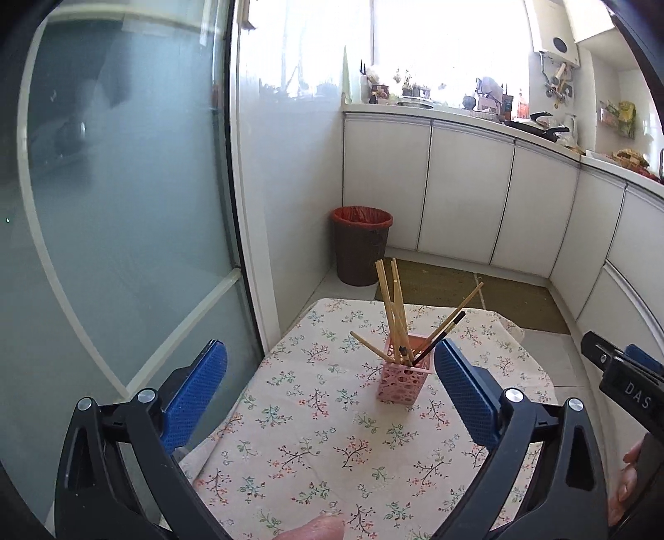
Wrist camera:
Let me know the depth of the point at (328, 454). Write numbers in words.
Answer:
Thirty-one centimetres.
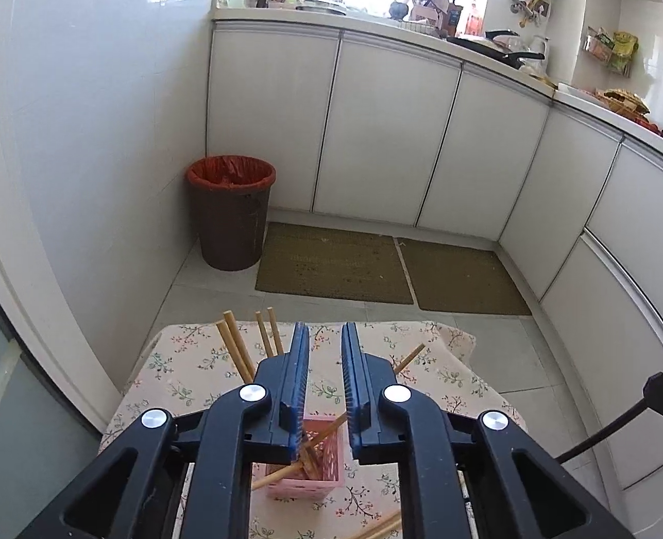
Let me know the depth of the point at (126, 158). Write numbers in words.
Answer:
Fifty-one centimetres.
